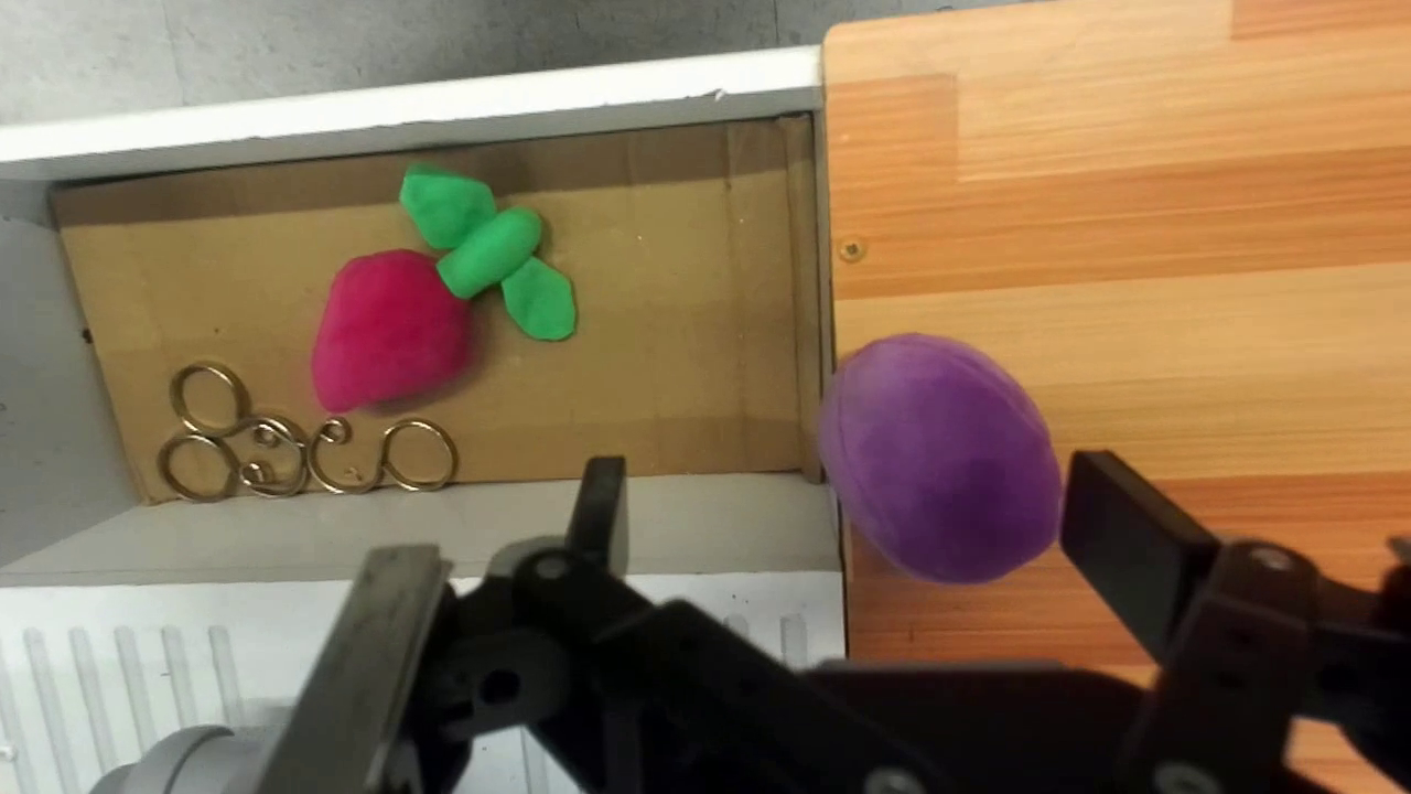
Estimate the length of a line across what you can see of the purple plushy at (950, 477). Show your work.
Physical size ≈ 7.2 cm
Endpoints: (876, 340), (1004, 575)
Size in pixels = √((1004 - 876)² + (575 - 340)²) = 268 px
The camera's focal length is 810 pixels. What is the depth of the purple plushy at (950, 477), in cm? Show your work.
Distance from the camera = focal length · physical size / size in pixels = 810 · 7.2 / 268 = 21.8 cm
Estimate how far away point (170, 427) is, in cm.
38.1
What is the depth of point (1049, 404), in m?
0.25
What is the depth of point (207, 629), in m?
0.33
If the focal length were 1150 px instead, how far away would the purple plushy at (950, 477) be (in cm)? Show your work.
Distance from the camera = focal length · physical size / size in pixels = 1150 · 7.2 / 268 = 30.9 cm
